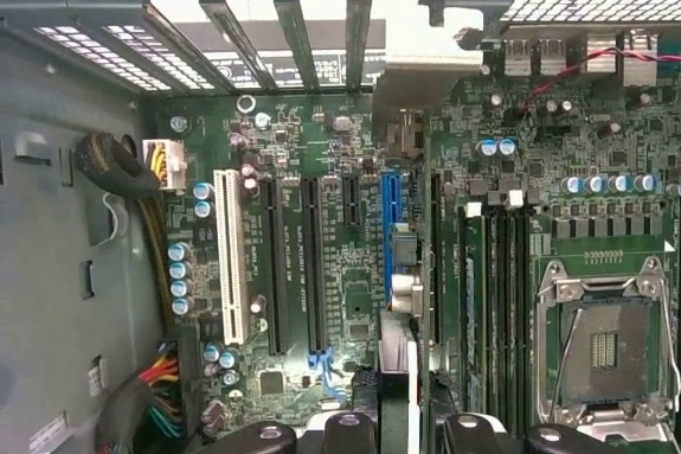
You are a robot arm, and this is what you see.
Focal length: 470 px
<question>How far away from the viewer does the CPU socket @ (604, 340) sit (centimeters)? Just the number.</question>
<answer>25.6</answer>
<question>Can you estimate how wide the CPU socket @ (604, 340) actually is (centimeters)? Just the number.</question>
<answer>7.8</answer>
